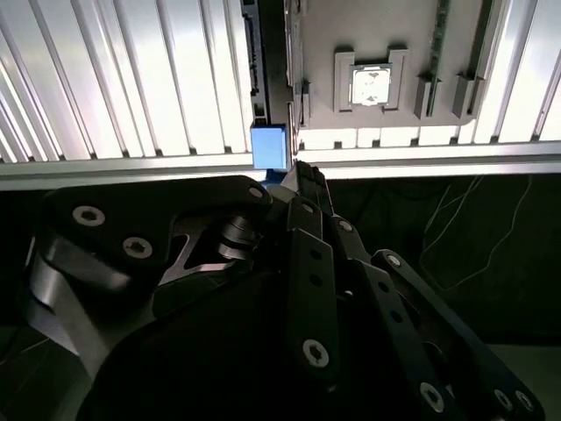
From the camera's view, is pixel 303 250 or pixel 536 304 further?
pixel 536 304

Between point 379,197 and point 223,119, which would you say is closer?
point 223,119

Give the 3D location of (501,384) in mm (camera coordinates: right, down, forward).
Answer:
(55, 43, 84)

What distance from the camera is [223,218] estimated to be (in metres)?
0.106

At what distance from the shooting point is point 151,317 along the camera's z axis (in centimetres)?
7.4

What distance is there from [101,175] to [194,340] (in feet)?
1.322

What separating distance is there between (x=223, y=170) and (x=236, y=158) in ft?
0.076

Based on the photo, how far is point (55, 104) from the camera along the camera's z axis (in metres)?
0.368

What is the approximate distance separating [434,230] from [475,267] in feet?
0.951

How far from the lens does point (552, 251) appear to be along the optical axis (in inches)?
56.30

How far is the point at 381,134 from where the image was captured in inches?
14.20

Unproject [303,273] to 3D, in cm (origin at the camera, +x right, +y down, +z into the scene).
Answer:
(0.6, 1.6, 8.5)

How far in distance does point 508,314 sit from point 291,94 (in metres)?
1.901

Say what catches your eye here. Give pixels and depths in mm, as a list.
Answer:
- thin dark strip (269, 62): 183 mm

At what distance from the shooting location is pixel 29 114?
37.6 centimetres

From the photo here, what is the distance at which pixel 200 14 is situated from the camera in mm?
310

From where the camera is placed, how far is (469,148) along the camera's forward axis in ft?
1.186

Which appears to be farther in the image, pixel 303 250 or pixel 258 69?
pixel 258 69
